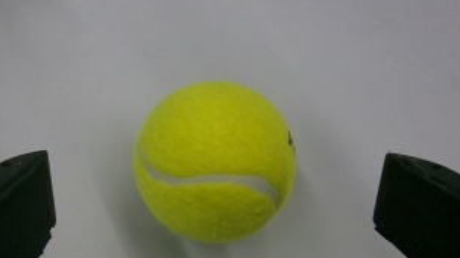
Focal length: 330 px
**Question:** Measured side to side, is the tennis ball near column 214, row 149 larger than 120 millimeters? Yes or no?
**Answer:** no

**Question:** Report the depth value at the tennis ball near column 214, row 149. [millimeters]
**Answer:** Somewhere near 108 millimeters.

